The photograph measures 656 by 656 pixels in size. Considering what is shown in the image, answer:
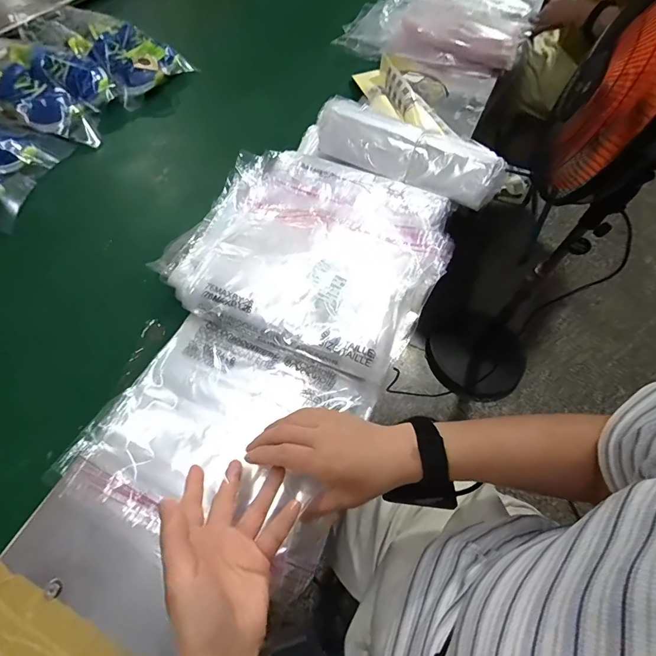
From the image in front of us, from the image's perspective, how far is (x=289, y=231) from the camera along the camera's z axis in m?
0.507

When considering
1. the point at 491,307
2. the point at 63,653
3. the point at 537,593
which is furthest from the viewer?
the point at 491,307

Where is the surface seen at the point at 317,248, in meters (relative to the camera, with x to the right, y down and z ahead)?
(-0.013, -0.101, 0.476)

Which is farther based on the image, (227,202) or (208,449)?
(227,202)

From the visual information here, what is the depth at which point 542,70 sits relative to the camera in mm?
1025

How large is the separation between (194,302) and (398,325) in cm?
24.9

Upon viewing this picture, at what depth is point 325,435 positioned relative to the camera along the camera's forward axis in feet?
1.127

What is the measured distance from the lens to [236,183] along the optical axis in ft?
1.910

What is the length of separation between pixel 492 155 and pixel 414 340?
0.873m

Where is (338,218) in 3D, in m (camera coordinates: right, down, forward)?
(0.015, -0.149, 0.507)

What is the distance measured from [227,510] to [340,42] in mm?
1057

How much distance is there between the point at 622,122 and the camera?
1.790ft

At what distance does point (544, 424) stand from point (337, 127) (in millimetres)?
500

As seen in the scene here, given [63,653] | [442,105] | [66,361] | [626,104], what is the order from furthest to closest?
[442,105] → [66,361] → [626,104] → [63,653]

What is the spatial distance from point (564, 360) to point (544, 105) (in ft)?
3.021

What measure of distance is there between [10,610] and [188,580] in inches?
8.74

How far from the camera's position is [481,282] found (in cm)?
136.7

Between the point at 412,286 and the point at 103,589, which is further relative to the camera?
the point at 412,286

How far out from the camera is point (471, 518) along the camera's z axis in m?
0.411

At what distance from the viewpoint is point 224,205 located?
0.567 meters

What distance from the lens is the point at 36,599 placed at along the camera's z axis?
335 millimetres

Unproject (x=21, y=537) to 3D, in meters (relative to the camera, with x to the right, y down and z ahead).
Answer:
(-0.292, 0.200, 0.357)

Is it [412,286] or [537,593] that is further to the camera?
[412,286]
